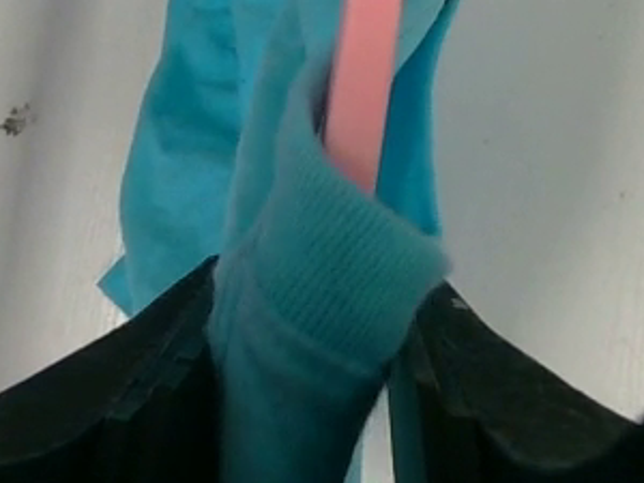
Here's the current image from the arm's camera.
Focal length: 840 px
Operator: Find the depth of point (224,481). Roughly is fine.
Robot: 0.12 metres
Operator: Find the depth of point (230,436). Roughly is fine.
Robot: 0.12 metres
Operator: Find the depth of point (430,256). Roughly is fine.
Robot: 0.11 metres
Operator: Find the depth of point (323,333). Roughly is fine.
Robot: 0.11 metres
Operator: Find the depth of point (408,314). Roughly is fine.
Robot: 0.11 metres
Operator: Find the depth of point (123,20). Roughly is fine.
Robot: 0.44 metres
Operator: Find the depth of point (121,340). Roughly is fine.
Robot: 0.10 metres
